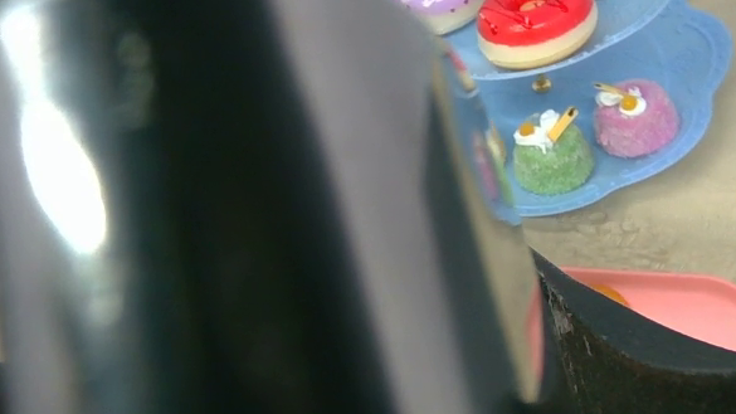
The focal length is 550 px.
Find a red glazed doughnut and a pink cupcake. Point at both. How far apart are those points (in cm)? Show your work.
Red glazed doughnut: pixel (539, 11), depth: about 30.9 cm
Pink cupcake: pixel (634, 117), depth: about 35.1 cm
Difference in the image plane: about 9.0 cm
Depth difference = 35.1 - 30.9 = 4.2 cm
Distance = sqrt(difference in the image plane^2 + depth difference^2) = sqrt(9.0^2 + 4.2^2) = 9.9 cm
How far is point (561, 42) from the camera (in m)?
0.302
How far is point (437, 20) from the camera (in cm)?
35.2
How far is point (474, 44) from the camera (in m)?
0.341
